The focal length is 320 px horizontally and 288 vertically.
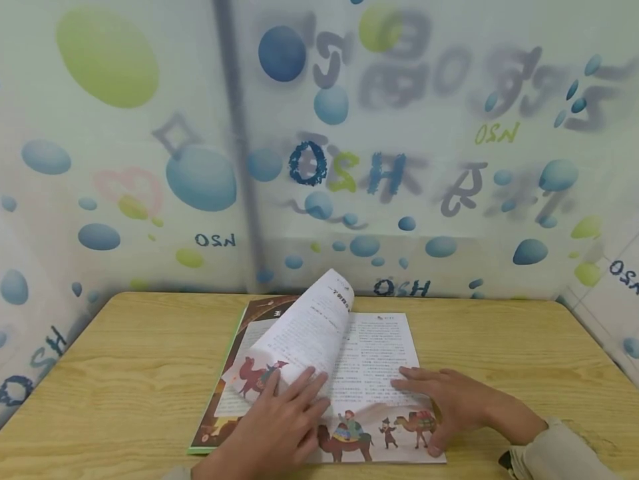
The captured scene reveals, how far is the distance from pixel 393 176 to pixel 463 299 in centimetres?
37.8

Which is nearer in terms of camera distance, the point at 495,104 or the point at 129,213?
the point at 495,104

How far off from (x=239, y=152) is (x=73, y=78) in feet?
0.789

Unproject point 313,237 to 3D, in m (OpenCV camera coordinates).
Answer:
(-0.012, -0.006, 0.625)

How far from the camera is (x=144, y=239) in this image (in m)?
0.637

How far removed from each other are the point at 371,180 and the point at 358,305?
306 mm

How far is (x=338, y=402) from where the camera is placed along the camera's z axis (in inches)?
19.43

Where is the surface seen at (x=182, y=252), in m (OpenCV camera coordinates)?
(-0.277, 0.028, 0.650)

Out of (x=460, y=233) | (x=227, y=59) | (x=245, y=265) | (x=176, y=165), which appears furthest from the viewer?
(x=245, y=265)

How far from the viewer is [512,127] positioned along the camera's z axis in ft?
1.585

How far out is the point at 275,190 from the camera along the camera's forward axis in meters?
0.561

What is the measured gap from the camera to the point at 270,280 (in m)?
0.702

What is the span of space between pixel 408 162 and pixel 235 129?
10.83 inches

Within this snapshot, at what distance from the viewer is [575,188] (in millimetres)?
530

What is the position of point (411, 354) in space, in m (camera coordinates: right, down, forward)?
(0.167, 0.230, 0.571)

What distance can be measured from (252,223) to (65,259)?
34.9 cm

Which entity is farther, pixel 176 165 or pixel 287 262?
pixel 287 262

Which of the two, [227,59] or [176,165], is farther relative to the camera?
[176,165]

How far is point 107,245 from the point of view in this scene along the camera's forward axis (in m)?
0.633

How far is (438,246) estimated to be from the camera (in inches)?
23.75

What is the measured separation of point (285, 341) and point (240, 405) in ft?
0.376

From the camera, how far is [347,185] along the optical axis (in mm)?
544

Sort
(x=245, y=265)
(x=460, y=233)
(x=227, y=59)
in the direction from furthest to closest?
(x=245, y=265) > (x=460, y=233) > (x=227, y=59)
